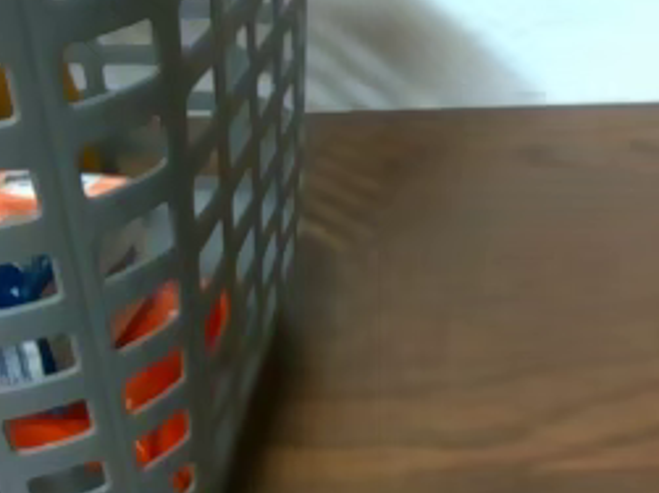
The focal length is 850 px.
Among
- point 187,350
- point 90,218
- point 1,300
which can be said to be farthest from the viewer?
point 187,350

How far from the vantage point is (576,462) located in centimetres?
32.5

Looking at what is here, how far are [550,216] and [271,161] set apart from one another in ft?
0.724

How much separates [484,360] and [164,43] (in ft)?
0.771

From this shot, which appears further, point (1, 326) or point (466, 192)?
point (466, 192)

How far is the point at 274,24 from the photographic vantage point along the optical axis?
30.3cm

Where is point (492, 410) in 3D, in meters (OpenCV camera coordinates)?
(0.069, 0.069, 0.354)

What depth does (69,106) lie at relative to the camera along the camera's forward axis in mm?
179

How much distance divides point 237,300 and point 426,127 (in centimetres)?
33.2

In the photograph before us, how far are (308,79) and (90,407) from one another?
1.422ft

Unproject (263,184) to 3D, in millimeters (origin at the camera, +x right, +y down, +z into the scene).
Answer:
(-22, -22, 313)

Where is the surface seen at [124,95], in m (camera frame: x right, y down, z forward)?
(-0.043, -0.032, 0.189)

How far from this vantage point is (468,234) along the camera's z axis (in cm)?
47.4

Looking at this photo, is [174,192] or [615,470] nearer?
[174,192]

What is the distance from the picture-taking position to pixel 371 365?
387 millimetres

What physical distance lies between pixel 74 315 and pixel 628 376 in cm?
24.8

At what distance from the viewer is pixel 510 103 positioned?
2.029 ft

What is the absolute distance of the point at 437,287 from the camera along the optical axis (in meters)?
0.432

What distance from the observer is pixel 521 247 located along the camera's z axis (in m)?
0.456

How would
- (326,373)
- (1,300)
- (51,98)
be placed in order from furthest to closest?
1. (326,373)
2. (1,300)
3. (51,98)

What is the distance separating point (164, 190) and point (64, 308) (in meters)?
0.036

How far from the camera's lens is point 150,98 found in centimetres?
19.7

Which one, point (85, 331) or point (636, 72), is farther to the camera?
point (636, 72)
